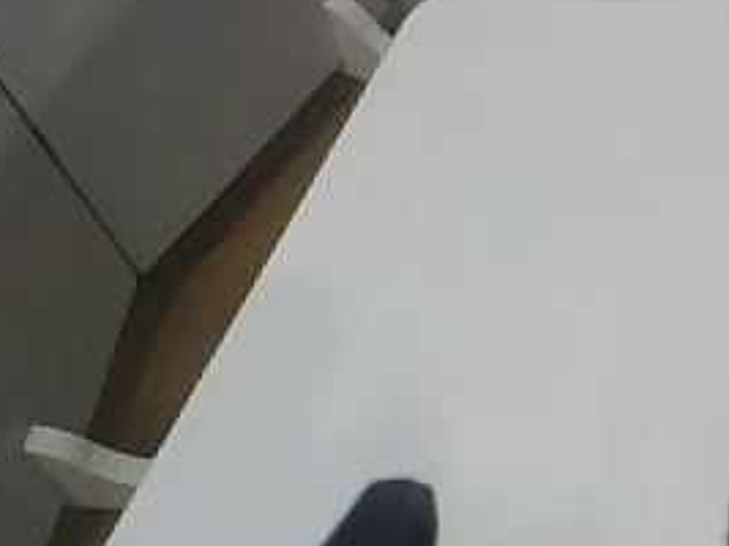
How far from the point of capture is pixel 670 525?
34.4cm

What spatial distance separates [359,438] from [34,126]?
786mm

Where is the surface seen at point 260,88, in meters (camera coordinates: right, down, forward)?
(-0.097, -0.175, 1.292)

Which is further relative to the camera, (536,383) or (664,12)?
(664,12)

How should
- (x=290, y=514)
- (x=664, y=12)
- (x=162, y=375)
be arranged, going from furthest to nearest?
1. (x=162, y=375)
2. (x=664, y=12)
3. (x=290, y=514)

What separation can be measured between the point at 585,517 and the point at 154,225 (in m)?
0.931

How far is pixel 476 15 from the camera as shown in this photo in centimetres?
47.9

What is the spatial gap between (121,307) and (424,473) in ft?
2.892

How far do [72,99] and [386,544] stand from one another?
106.0cm

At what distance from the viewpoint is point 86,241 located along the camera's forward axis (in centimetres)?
117.1

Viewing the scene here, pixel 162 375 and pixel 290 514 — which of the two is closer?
pixel 290 514

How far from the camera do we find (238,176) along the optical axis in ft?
4.281

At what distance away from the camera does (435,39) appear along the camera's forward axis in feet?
1.565

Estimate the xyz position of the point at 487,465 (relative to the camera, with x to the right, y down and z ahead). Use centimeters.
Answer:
(3.4, 5.3, 37.0)

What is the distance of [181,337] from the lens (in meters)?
1.244

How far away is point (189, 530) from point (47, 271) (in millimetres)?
776

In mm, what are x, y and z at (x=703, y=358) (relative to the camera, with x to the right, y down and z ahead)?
(95, 24, 370)

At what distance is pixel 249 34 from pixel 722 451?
96.0cm

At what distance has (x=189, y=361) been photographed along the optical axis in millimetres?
1225

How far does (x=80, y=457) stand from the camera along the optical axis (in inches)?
43.42

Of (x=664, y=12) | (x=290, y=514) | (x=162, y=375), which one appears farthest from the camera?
(x=162, y=375)

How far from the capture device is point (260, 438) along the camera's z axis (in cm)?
39.5
